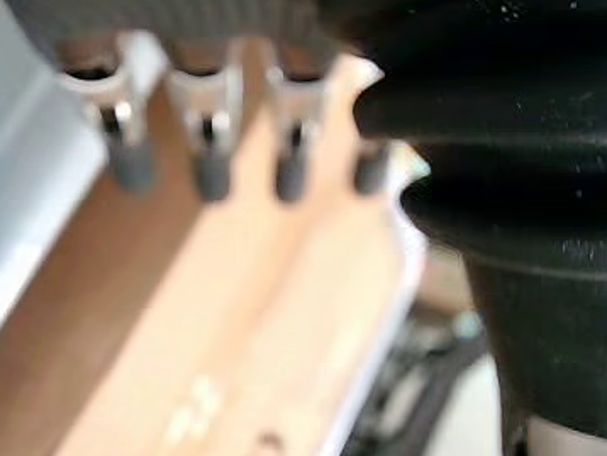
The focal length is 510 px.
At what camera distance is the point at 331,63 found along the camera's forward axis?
0.117 m

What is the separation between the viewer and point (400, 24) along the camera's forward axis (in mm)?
65

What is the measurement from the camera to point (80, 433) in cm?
14.2

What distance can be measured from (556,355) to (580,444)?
16mm

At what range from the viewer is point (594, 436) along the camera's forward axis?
0.070m

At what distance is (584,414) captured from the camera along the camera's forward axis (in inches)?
2.67

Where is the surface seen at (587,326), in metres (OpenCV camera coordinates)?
(0.032, 0.012, 0.064)

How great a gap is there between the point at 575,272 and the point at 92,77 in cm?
9.0

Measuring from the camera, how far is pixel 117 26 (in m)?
0.090

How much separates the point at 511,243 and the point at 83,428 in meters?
0.135

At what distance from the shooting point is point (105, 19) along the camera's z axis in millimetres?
87

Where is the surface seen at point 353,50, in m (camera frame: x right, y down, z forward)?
(0.006, -0.024, 0.076)

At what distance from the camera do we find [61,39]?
8.9 cm

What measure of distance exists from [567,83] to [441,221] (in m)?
0.022

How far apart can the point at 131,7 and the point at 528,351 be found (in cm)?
7.8

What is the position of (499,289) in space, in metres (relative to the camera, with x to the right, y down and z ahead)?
(0.024, 0.008, 0.069)

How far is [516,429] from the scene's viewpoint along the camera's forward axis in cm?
7.8
